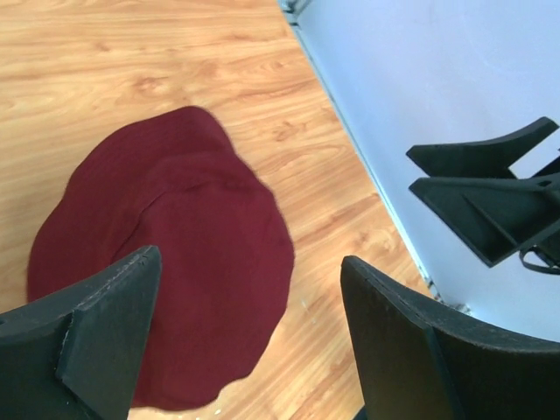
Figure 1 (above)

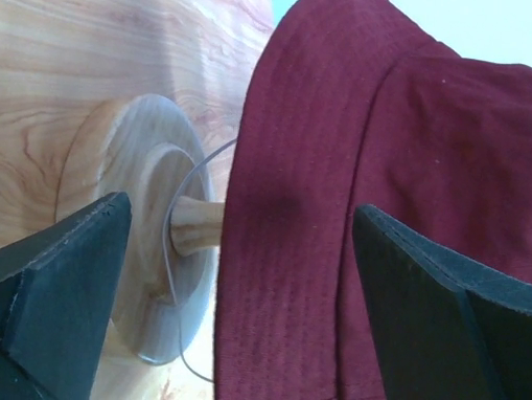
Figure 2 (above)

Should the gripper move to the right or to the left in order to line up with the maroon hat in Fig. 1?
Left.
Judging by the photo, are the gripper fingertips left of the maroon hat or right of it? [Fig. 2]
Left.
